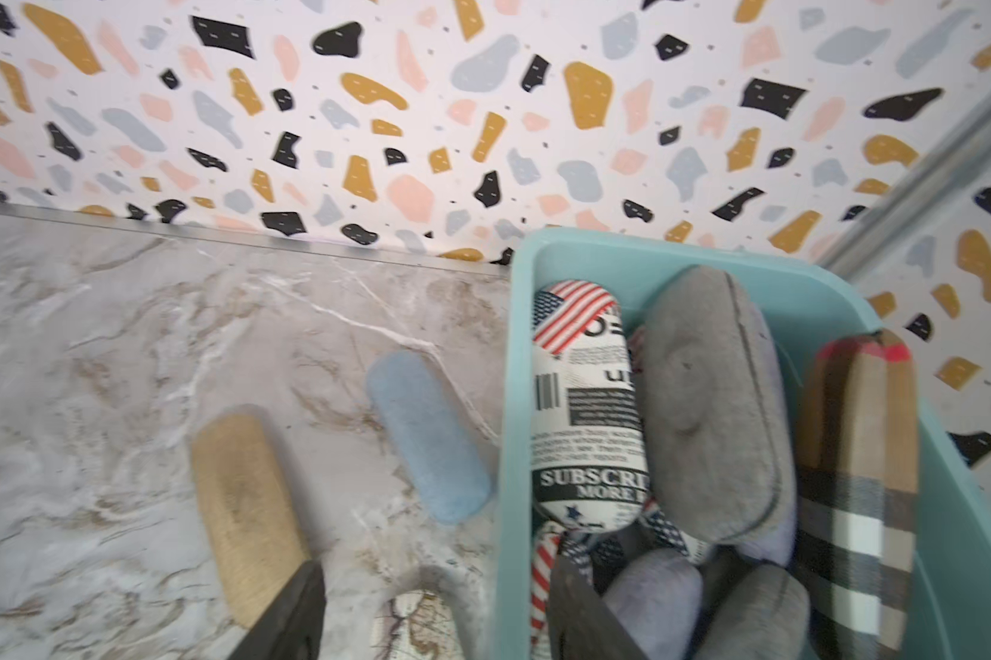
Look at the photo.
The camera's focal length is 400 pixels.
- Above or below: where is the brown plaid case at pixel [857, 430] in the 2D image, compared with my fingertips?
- The brown plaid case at pixel [857, 430] appears above the fingertips in the 2D image.
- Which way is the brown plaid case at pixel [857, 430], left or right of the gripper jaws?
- Relative to the end effector, the brown plaid case at pixel [857, 430] falls on the right.
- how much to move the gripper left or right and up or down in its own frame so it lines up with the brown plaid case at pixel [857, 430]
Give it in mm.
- To center the brown plaid case at pixel [857, 430] on the tool axis, the gripper moves 201 millimetres to the right and 29 millimetres down.
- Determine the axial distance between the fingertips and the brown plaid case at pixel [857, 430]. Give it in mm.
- Only counting the approach direction, the brown plaid case at pixel [857, 430] is forward of the fingertip plane by 96 millimetres.
